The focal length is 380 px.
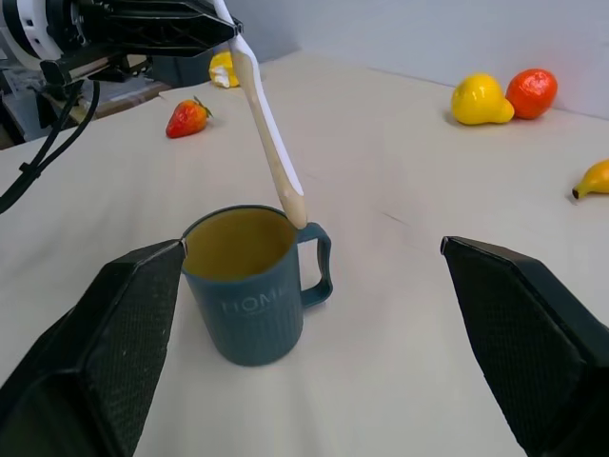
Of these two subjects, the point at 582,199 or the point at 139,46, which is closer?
the point at 139,46

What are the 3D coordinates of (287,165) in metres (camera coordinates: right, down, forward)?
(-0.006, -0.035, 0.207)

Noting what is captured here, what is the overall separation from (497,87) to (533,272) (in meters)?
0.519

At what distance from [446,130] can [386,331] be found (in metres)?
0.356

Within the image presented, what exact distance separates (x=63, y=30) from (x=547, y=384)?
0.262 m

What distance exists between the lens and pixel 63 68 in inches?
7.18

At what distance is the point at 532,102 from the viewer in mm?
492

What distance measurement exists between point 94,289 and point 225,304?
15.1 centimetres

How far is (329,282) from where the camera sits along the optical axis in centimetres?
29.0

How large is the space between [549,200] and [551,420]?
37.9cm

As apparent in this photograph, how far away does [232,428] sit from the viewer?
0.762 ft

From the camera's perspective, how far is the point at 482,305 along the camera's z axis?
0.270 ft

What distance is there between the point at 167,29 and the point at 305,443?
0.796ft

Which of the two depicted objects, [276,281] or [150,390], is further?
[276,281]

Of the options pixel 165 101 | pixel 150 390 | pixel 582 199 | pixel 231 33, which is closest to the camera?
pixel 150 390

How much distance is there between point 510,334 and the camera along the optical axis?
0.072m

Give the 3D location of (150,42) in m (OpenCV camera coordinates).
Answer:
(-0.081, -0.101, 0.202)

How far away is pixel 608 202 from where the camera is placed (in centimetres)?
35.9

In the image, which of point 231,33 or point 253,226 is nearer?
point 231,33

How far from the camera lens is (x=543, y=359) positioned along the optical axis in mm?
64

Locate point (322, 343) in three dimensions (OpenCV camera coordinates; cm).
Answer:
(1.6, 8.3, 27.2)

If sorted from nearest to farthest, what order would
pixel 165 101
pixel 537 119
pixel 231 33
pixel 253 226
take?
pixel 231 33
pixel 253 226
pixel 537 119
pixel 165 101

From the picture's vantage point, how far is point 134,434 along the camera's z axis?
0.225 feet
